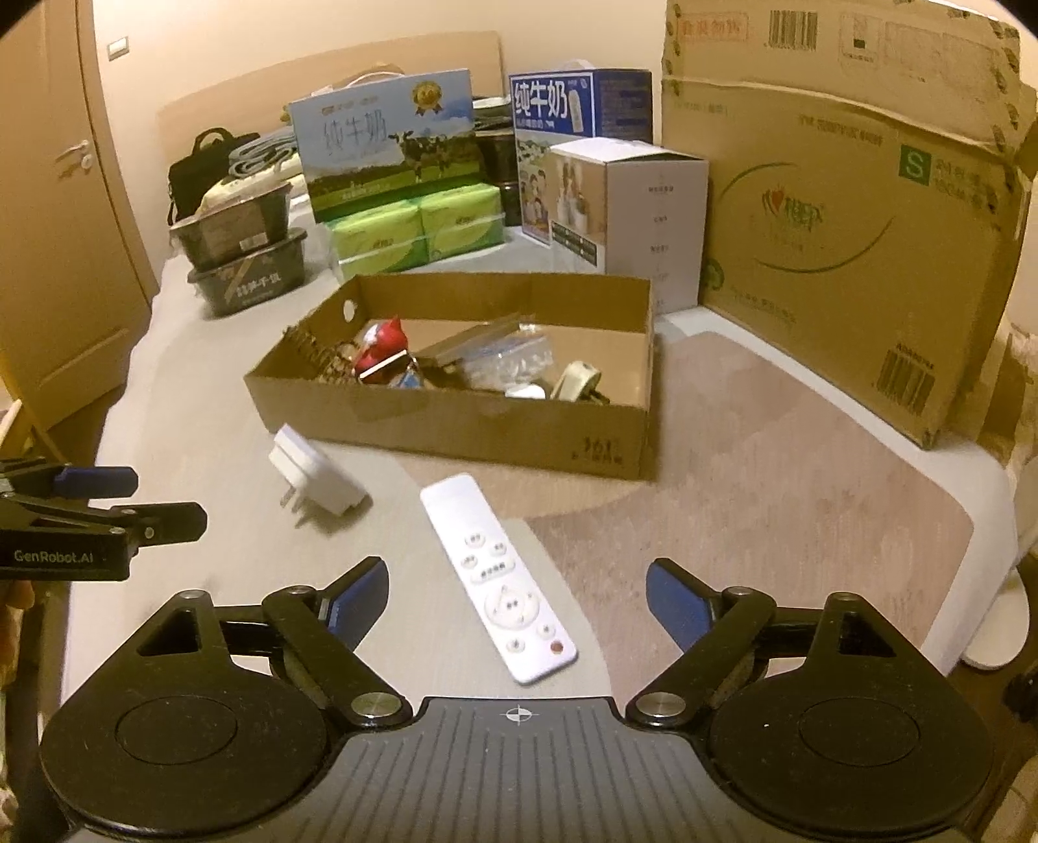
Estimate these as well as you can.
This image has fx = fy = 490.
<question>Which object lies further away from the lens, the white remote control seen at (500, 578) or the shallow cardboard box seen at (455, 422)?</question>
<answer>The shallow cardboard box is further.</answer>
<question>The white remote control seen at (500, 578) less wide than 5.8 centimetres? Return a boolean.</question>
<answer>True</answer>
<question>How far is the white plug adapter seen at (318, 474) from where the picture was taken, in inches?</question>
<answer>It's roughly 12 inches from the lens.</answer>
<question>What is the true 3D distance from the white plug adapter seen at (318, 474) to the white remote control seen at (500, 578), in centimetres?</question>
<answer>Straight line: 13 centimetres.</answer>
